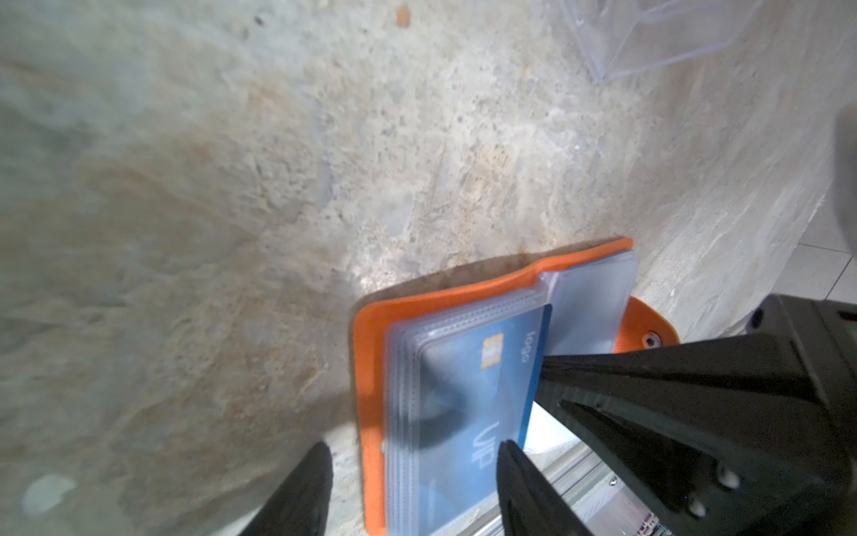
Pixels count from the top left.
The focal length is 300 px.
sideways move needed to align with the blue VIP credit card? Right by 2.3 centimetres.
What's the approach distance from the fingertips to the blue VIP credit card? About 1.8 centimetres.
